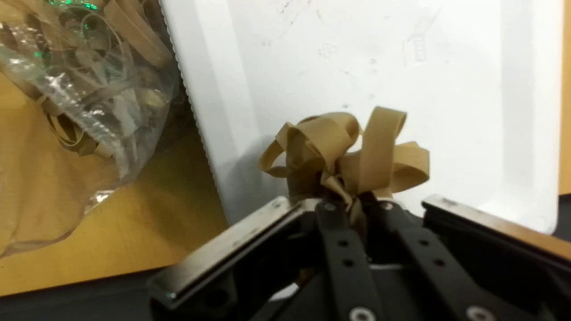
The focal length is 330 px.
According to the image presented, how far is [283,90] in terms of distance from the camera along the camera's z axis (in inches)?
9.38

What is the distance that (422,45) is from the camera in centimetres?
24.1

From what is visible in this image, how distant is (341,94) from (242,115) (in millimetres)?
75

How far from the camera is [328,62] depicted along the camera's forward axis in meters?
0.237

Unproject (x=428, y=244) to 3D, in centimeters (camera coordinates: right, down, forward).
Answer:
(4.3, 2.5, 9.8)

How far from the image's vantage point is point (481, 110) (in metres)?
0.262

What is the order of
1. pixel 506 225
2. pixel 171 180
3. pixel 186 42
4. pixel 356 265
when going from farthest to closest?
pixel 171 180, pixel 186 42, pixel 506 225, pixel 356 265

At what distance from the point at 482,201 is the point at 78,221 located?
467 mm

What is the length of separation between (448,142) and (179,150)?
0.299 meters

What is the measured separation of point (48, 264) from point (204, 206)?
23.2 centimetres

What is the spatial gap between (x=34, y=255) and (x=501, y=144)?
564mm

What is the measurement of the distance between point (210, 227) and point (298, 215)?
33.7 cm

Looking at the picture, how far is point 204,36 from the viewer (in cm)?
21.9

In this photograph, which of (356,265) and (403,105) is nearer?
(356,265)

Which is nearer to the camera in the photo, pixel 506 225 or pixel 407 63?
pixel 506 225

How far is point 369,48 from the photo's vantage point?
0.237 m

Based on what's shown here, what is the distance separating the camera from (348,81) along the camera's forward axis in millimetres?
242

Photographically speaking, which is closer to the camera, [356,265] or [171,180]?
[356,265]

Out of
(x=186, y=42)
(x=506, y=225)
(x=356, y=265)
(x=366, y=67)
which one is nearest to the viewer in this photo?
(x=356, y=265)

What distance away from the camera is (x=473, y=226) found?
0.373 ft

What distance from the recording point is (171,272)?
0.093 meters

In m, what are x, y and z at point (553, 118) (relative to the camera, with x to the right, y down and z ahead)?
(0.221, -0.035, 0.270)

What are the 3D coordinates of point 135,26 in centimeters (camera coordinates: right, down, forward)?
(-10.6, -9.5, 23.2)
